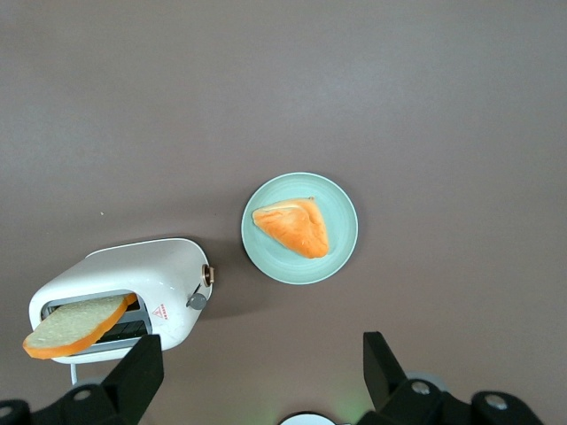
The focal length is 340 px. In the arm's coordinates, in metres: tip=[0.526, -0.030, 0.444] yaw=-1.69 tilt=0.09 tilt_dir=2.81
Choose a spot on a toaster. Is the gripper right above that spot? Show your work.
Toaster: pixel (168, 272)
Spot straight below the gripper: (287, 188)
Offset right in the picture ≈ -0.167 m
Offset up in the picture ≈ -0.097 m
Picture right, in the arm's axes = (cos(yaw), sin(yaw)) = (cos(-1.69), sin(-1.69)) = (-0.119, -0.993)
Picture up, in the arm's axes = (-sin(yaw), cos(yaw)) = (0.993, -0.119)
Move = offset right · picture right + offset up · picture up = -0.167 · (-0.119, -0.993) + (-0.097) · (0.993, -0.119) = (-0.076, 0.177) m
Target = tip + move = (0.526, -0.030) + (-0.076, 0.177) = (0.450, 0.147) m
Distance to move = √((-0.076)² + 0.177²) = 0.193 m
Lined up (within 0.02 m)? 0.193 ≥ 0.02, so no
